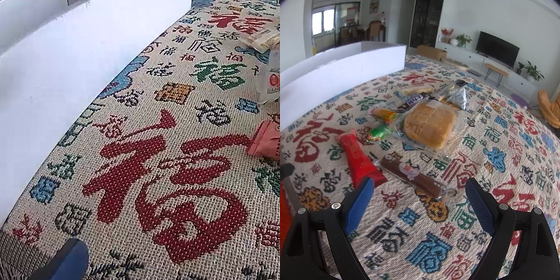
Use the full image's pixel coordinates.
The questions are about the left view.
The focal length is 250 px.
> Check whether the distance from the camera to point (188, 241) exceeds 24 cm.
No
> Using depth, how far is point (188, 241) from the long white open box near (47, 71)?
Around 16.1 cm, point to point.
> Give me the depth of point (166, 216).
Roughly 16.0 cm.
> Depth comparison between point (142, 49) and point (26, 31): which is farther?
Point (142, 49), I'd say.
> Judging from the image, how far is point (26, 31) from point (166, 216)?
16.5 cm
